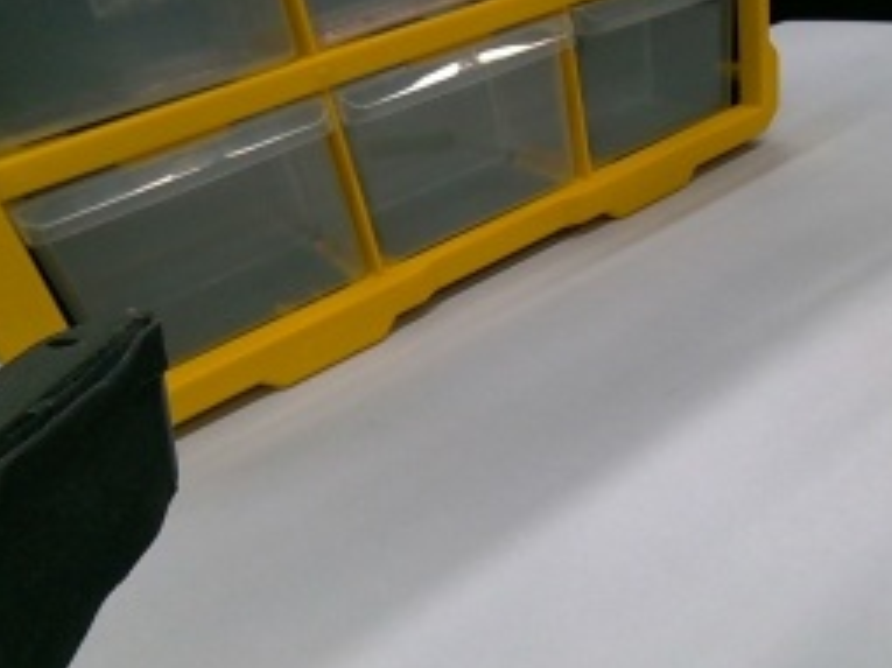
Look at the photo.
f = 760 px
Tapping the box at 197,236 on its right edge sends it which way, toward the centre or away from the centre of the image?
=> Away from the centre.
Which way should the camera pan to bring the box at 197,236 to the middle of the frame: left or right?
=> Left.
